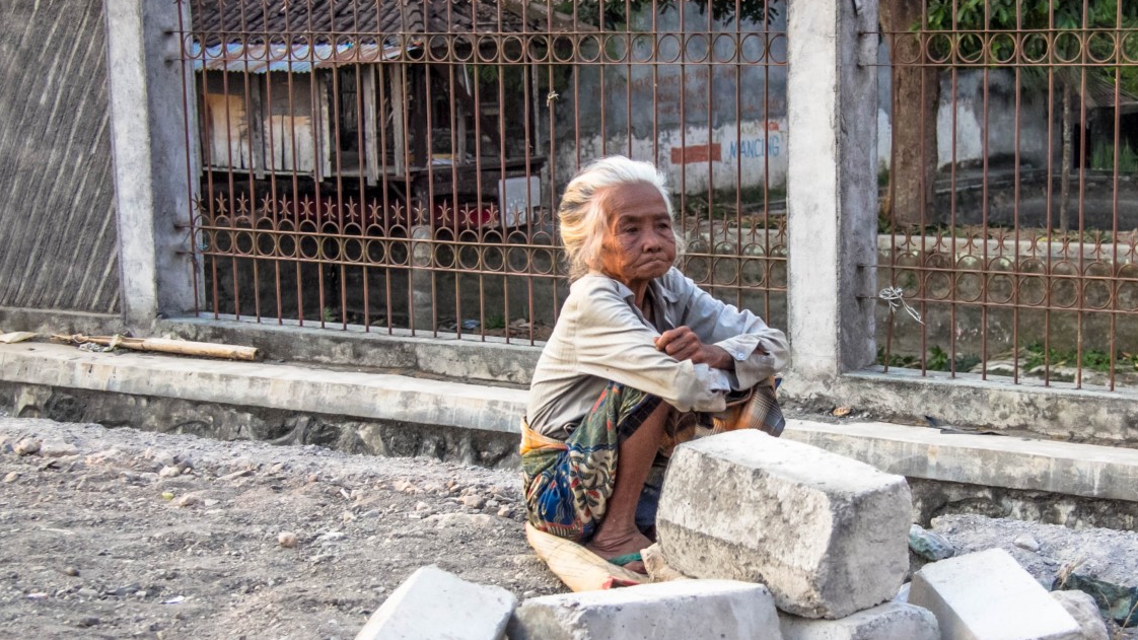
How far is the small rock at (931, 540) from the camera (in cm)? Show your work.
Endpoints: (910, 529), (953, 555)
Actual size ≈ 17.3 cm
Apparent size = √((953 − 910)² + (555 − 529)²) = 50 px
Focal length ≈ 1530 px
Depth = focal length × actual size ÷ apparent size = 1530 × 17.3 ÷ 50 = 529.4 cm
